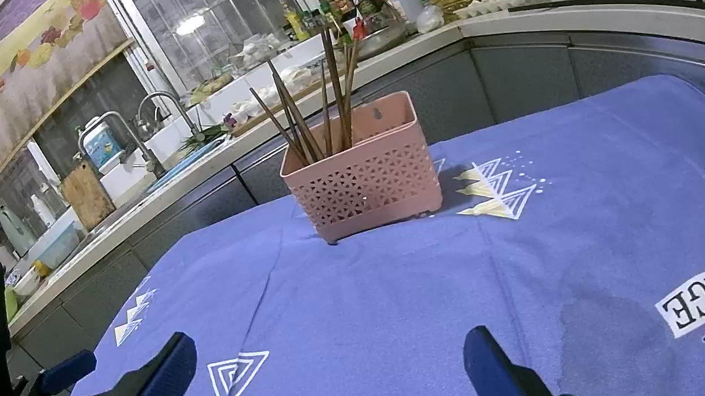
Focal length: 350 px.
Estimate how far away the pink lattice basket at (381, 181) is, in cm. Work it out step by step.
Physical span ~ 15.9 cm
Edge pixels: (294, 195), (427, 147)
Span in the image = sqrt((427 - 294)**2 + (195 - 147)**2) = 141 px
Distance = focal length * physical span / span in the image = 350 * 15.9 / 141 = 39.5 cm
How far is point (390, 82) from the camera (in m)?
0.87
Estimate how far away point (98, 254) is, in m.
0.87
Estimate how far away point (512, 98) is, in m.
0.82
